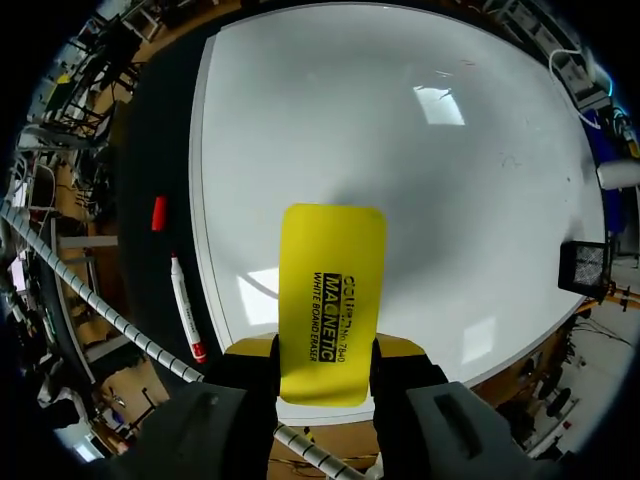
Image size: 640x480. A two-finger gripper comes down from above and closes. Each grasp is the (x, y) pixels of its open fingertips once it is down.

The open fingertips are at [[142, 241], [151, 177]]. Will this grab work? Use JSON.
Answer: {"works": false, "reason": "misses"}

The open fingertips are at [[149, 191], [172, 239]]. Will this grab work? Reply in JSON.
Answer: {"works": false, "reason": "slips"}

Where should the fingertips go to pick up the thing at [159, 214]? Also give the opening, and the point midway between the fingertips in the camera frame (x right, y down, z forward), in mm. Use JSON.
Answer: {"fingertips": [[158, 235], [164, 191]], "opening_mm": 50, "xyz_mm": [-185, -35, 183]}

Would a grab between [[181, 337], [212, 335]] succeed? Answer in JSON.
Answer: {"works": true}

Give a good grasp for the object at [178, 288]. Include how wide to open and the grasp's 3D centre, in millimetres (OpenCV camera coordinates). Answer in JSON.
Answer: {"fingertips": [[177, 311], [199, 311]], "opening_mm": 36, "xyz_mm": [-151, 73, 187]}

